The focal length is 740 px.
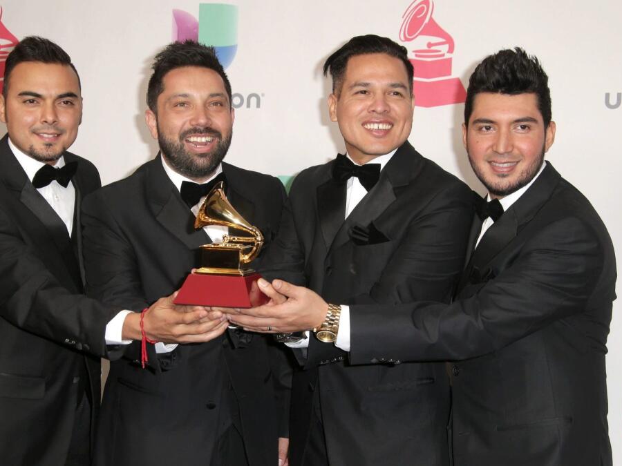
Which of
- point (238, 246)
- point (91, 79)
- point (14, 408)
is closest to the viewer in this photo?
point (238, 246)

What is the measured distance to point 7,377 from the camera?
2.70m

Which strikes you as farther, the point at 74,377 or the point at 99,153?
the point at 99,153

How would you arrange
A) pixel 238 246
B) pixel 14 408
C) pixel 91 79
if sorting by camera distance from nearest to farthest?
pixel 238 246
pixel 14 408
pixel 91 79

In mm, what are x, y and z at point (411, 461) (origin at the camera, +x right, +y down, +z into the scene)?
(340, 777, 2520)

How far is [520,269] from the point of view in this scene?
2.46 m

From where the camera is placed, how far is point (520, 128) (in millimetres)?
2745

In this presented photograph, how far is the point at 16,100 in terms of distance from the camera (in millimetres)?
2952

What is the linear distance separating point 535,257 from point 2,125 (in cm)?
344

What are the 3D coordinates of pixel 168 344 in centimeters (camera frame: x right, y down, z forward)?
(-51, 40, 259)

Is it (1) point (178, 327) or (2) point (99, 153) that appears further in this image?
(2) point (99, 153)

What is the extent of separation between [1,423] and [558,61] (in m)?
3.11

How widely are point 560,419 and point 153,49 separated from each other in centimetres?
303

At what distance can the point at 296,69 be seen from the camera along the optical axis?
4.12 m

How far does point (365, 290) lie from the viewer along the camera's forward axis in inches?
103

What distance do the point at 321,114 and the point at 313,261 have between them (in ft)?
5.24

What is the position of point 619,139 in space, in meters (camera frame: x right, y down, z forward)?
(1.55, -0.47, 3.79)

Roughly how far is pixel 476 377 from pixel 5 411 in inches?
67.4

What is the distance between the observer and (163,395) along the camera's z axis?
8.48ft

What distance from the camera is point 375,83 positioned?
288 cm

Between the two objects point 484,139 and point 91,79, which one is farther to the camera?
point 91,79

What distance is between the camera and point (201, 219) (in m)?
2.36

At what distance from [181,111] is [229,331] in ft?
2.95
